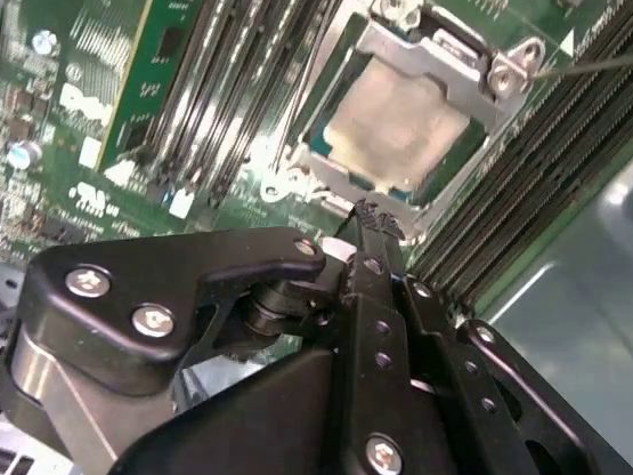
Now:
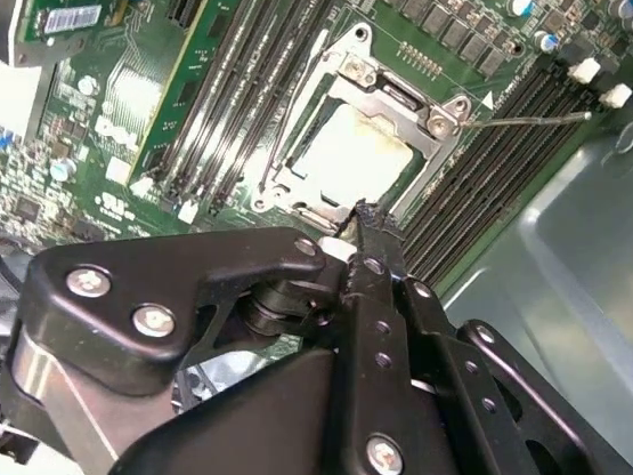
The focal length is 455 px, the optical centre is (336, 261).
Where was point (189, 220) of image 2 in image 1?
[183, 214]
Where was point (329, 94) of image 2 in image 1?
[357, 46]
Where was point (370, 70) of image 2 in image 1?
[412, 5]
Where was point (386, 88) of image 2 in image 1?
[435, 36]
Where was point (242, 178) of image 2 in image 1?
[248, 159]
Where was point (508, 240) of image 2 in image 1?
[584, 225]
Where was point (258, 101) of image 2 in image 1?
[265, 55]
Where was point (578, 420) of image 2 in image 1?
on the gripper
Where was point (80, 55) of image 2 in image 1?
[31, 1]
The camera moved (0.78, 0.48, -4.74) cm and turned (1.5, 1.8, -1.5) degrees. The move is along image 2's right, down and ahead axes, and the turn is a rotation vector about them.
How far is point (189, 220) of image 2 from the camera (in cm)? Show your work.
Same point in image 1: (183, 214)
Lens distortion: small
Corrected for the turn = (183, 214) rotated by (-1.5, -1.8, 1.5) degrees = (168, 221)
Shift in x = 168 - 189 = -21 px
Pixels from centre = 168 - 336 = -168 px
Depth = (focal length × move right - pixels from centre × move ahead) / shift = (455 × 0.78 - (-168) × (-4.74)) / (-21) = (354.9 - 796.32) / (-21) = -441.42 / (-21) = 21.0 cm
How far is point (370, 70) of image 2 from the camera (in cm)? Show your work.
Same point in image 1: (412, 5)
Lens distortion: small
Corrected for the turn = (412, 5) rotated by (-1.5, -1.8, 1.5) degrees = (403, 24)
Shift in y = 24 - 70 = -46 px
Pixels from centre = 24 - 261 = -237 px
Depth = (focal length × move down - pixels from centre × move ahead) / shift = (455 × 0.48 - (-237) × (-4.74)) / (-46) = (218.4 - 1123.38) / (-46) = -904.98 / (-46) = 19.7 cm
